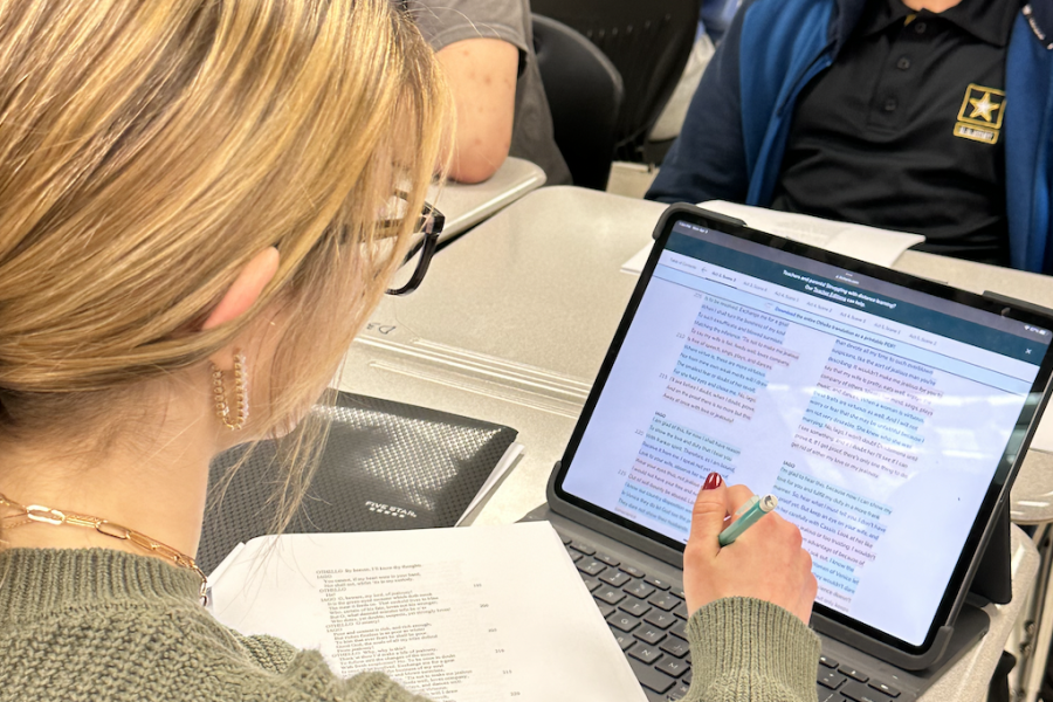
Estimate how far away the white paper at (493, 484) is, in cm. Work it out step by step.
Edges: (521, 444), (460, 526)
Physical span ~ 9.1 cm
Span in pixels = sqrt((521 - 460)**2 + (526 - 444)**2) = 102 px
Focal length ~ 970 px
Distance from the camera = focal length * physical span / span in pixels = 970 * 9.1 / 102 = 86.5 cm
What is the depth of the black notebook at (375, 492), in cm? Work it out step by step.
Edges: (208, 494), (516, 436)
Physical span ~ 27.1 cm
Span in pixels = sqrt((516 - 208)**2 + (494 - 436)**2) = 313 px
Distance from the camera = focal length * physical span / span in pixels = 970 * 27.1 / 313 = 84.0 cm
